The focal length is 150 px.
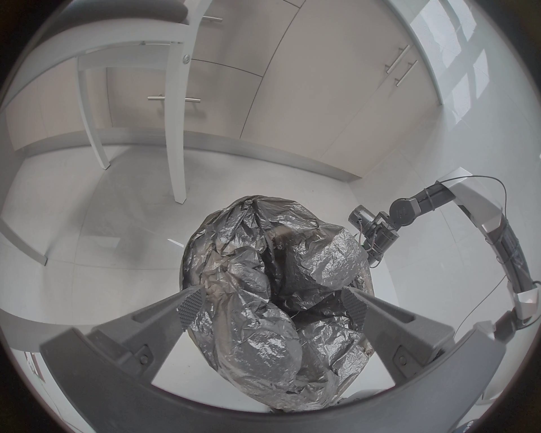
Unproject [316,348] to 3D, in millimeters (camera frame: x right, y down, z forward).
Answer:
(55, 158, 135)

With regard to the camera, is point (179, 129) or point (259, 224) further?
point (179, 129)

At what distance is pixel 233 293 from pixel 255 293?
2.0 centimetres

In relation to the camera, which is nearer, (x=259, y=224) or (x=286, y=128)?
(x=259, y=224)

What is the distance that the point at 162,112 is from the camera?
31.9 centimetres

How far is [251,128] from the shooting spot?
0.454m

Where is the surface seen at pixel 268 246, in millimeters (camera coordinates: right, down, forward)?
(-3, 33, 166)

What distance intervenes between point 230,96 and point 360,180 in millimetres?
875

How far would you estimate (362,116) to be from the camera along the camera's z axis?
0.450 metres

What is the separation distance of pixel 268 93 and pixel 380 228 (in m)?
0.480

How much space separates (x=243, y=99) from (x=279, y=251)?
44.4cm

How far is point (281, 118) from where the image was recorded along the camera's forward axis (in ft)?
1.441

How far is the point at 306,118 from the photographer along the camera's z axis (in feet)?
1.477

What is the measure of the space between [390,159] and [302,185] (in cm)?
56.6

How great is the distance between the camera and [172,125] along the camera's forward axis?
8.10 inches

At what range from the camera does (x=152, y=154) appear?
0.426 metres

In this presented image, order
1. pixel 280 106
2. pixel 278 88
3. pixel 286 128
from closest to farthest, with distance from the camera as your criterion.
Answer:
pixel 278 88, pixel 280 106, pixel 286 128

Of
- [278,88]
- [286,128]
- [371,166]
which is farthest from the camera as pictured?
[371,166]

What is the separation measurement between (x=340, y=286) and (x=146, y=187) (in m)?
0.547

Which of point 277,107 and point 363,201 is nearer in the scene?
point 277,107

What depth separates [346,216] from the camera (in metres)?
0.727

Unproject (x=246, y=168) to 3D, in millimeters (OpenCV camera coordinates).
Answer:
(-101, -204, 585)

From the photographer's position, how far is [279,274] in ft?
0.607
